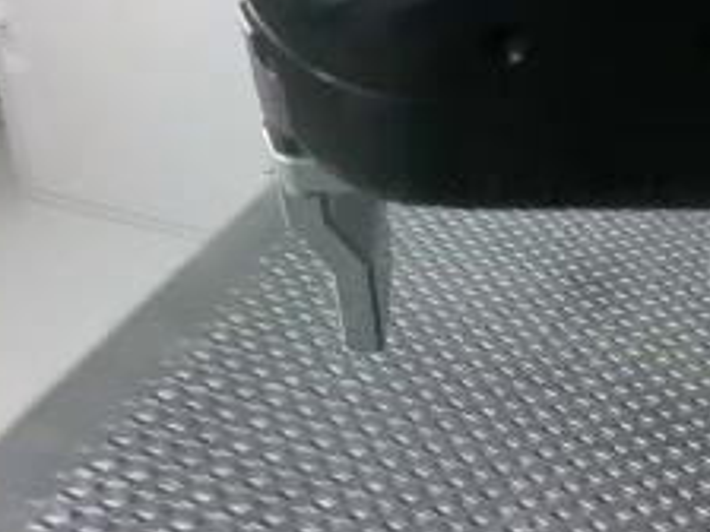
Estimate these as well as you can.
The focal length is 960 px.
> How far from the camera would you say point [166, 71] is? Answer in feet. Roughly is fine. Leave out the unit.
6
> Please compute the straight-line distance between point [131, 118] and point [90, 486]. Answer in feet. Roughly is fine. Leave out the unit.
5
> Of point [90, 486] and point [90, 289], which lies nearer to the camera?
point [90, 486]
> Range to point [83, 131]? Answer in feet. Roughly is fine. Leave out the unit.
6
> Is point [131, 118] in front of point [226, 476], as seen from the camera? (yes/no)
no
